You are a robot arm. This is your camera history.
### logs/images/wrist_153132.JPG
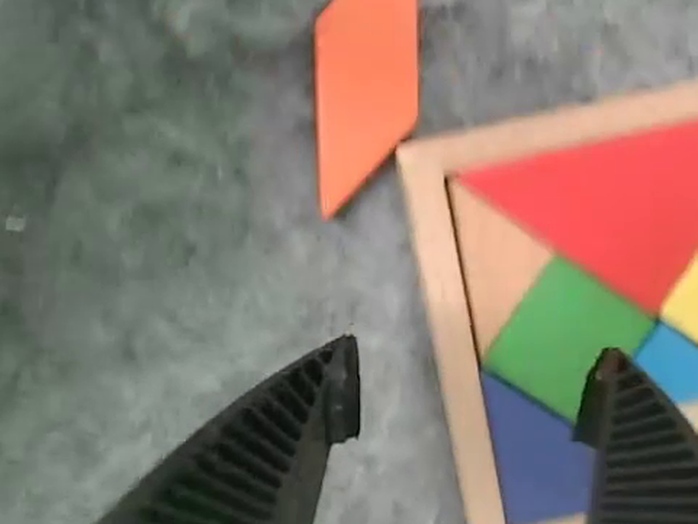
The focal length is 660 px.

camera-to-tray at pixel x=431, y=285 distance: 181 millimetres
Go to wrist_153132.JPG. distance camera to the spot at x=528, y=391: 188 millimetres
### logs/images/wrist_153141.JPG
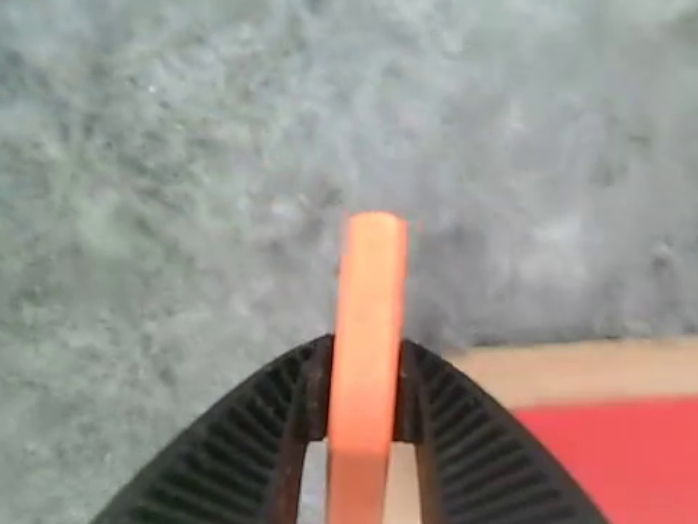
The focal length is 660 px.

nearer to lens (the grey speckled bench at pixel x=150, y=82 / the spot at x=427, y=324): The grey speckled bench at pixel x=150, y=82
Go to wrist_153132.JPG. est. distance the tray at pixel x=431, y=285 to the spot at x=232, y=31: 86 millimetres
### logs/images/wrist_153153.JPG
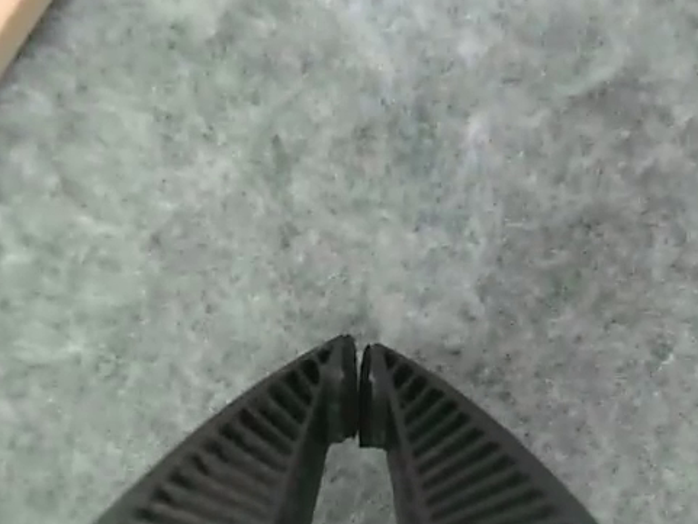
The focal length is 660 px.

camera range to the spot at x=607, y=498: 143 millimetres
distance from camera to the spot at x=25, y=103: 128 millimetres
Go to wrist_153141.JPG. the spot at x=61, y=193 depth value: 146 millimetres
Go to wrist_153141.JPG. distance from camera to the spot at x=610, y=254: 157 millimetres
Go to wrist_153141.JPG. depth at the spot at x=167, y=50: 135 millimetres
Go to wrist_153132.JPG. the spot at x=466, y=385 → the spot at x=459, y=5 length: 109 millimetres
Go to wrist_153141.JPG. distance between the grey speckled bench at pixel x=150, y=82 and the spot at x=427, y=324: 84 millimetres
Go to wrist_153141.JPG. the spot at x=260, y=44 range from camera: 139 millimetres
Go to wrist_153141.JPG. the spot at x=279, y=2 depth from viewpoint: 136 millimetres
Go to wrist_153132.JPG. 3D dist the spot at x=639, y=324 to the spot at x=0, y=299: 175 millimetres
